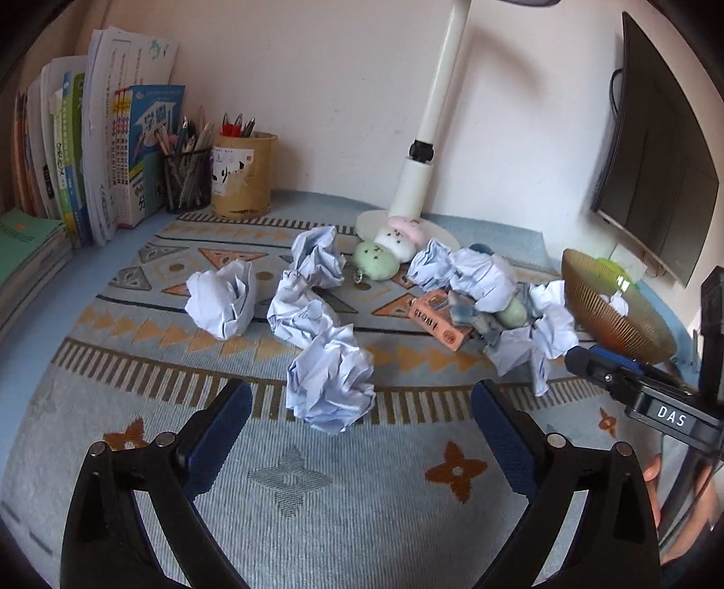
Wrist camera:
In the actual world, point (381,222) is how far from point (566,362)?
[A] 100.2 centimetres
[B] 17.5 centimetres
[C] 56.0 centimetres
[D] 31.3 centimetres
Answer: [D]
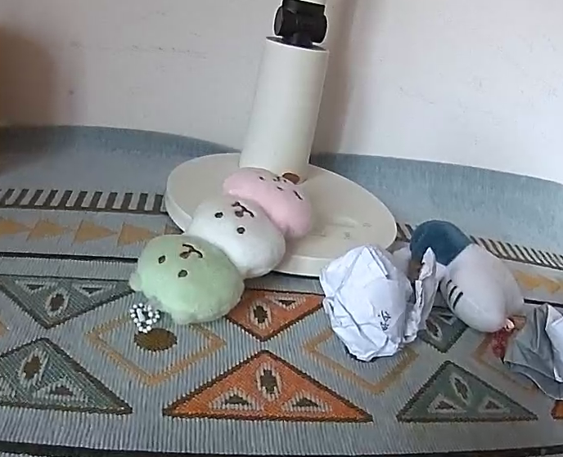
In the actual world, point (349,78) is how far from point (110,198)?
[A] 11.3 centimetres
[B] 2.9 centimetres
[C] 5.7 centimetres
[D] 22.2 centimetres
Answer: [D]
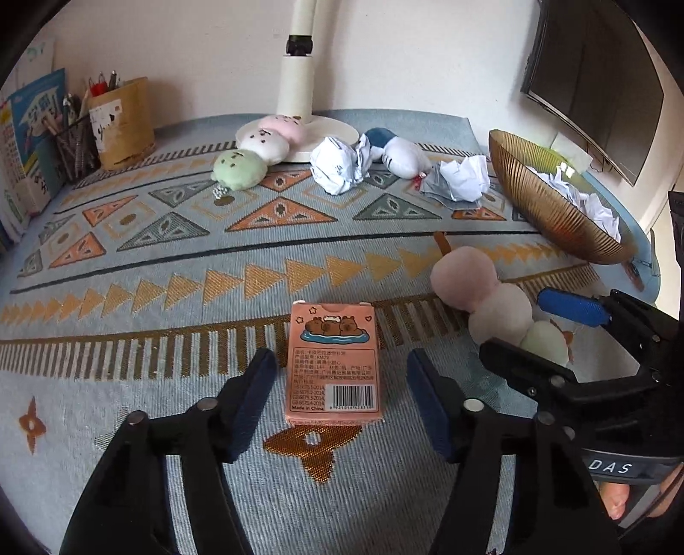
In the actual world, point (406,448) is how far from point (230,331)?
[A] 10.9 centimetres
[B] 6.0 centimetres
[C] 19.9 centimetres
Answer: [A]
